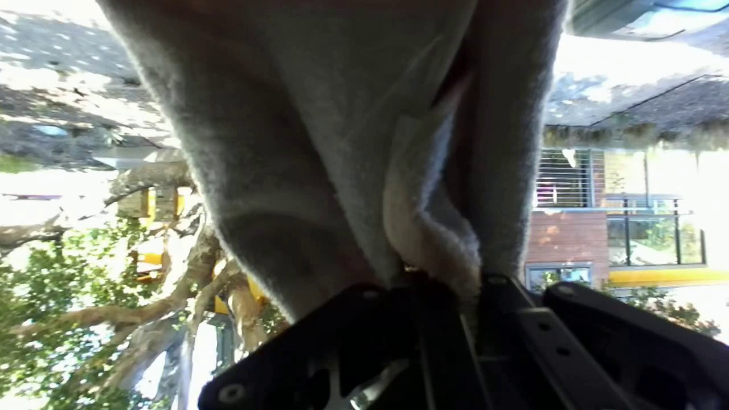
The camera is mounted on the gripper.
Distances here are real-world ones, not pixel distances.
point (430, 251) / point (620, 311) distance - 0.052 metres
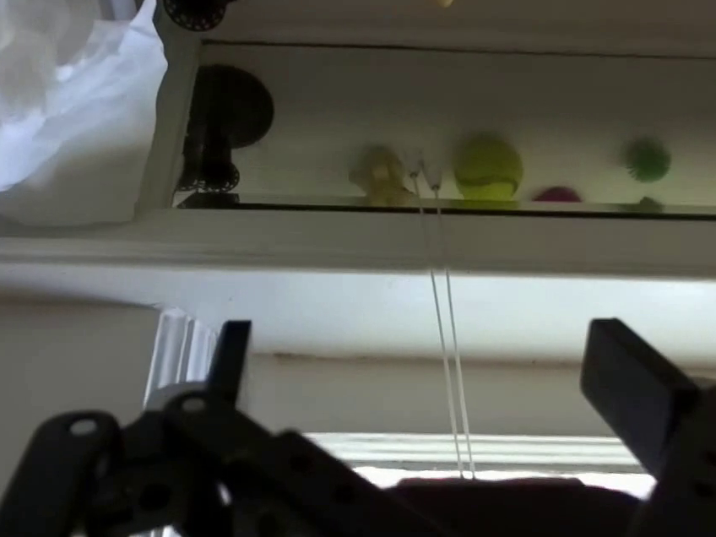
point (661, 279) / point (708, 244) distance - 0.054 metres
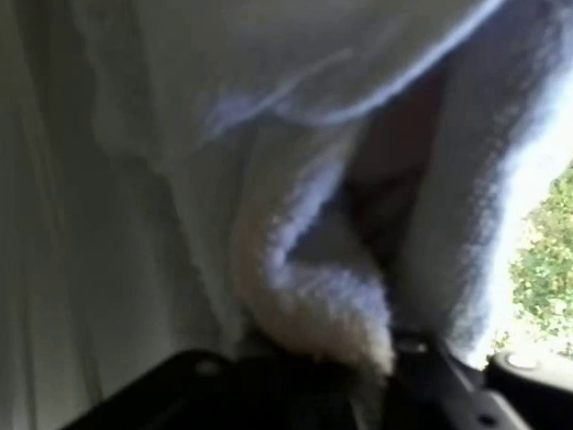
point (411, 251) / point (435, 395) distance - 0.028 metres
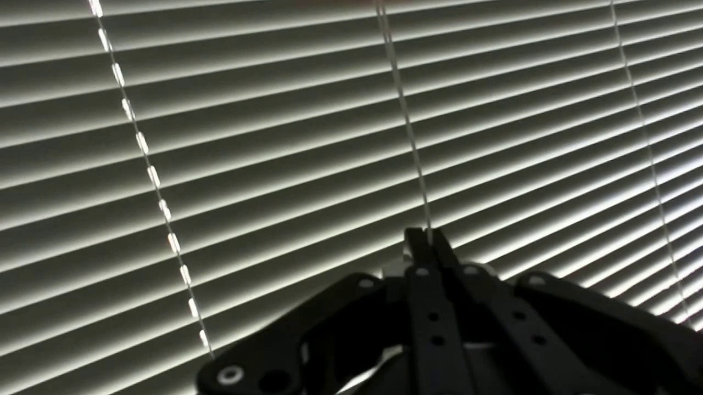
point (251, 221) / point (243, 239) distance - 0.012 metres
